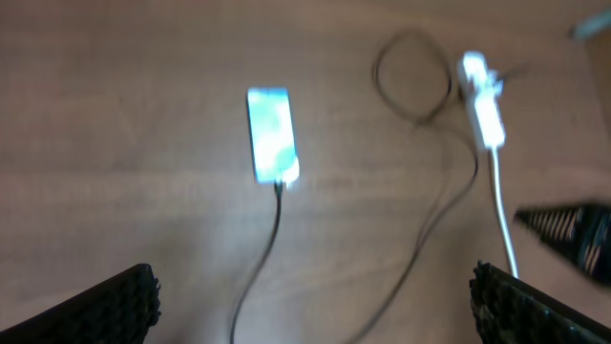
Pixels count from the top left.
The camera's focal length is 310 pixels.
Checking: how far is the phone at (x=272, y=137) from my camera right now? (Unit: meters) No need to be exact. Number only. 0.53
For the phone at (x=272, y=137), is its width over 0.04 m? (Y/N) Y.
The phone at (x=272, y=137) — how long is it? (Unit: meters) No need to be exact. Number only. 0.17
